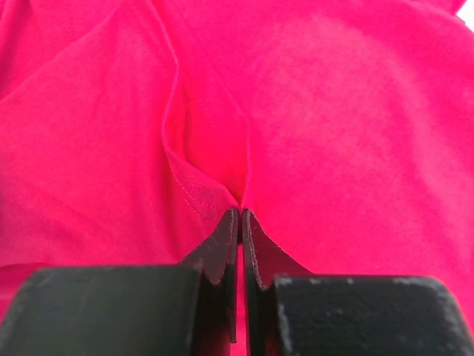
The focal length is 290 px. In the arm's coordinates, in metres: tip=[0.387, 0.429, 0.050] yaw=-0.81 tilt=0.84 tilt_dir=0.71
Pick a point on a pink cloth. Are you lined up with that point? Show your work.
Pink cloth: at (320, 115)
Going straight down, the gripper lands at: (238, 210)
Error right in the image ~ 0.049 m
Error up in the image ~ 0.057 m
Image right, in the arm's axes = (cos(yaw), sin(yaw)) = (cos(-0.81), sin(-0.81)) = (0.689, -0.724)
Image up, in the arm's axes = (-sin(yaw), cos(yaw)) = (0.724, 0.689)
Move = error right * image right + error up * image up = 0.049 * (0.689, -0.724) + 0.057 * (0.724, 0.689) = (0.075, 0.004) m
New position = tip + move = (0.387, 0.429) + (0.075, 0.004) = (0.462, 0.433) m
Length of the move = sqrt(0.075**2 + 0.004**2) = 0.075 m
Lined up (within 0.02 m)? 0.075 >= 0.02, so no
